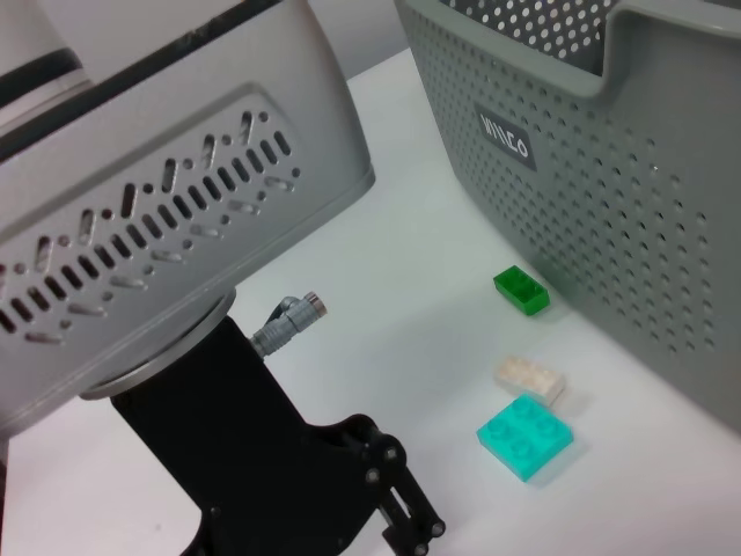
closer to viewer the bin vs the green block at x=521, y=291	the bin
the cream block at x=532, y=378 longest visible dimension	35 millimetres
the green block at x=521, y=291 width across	18 millimetres
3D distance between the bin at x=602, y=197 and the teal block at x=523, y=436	115 millimetres
